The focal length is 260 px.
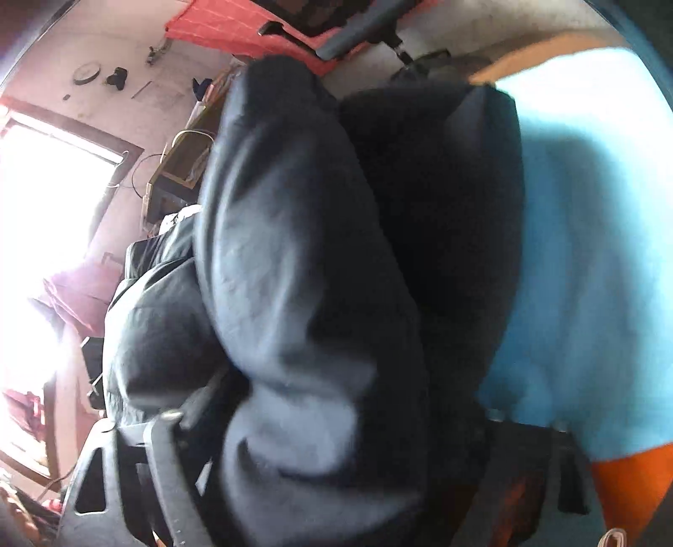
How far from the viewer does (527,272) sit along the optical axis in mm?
76

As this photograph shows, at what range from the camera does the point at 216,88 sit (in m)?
0.880

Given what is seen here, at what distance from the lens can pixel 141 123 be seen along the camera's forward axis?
83.7 cm

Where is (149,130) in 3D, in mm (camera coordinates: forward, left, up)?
(876, 935, 834)

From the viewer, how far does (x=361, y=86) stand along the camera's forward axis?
1.171 meters

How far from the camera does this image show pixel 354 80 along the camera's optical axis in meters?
1.136

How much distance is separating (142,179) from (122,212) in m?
0.183

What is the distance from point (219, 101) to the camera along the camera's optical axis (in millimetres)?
791

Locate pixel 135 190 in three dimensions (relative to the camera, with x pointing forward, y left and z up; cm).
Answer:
(86.3, 90.3, 46.9)

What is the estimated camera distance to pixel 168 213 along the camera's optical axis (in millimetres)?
832

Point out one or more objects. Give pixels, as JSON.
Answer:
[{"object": "bright window", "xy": [42, 210]}]

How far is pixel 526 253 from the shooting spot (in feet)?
0.248

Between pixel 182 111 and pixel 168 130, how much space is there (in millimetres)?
163

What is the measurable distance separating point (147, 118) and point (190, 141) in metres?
0.602
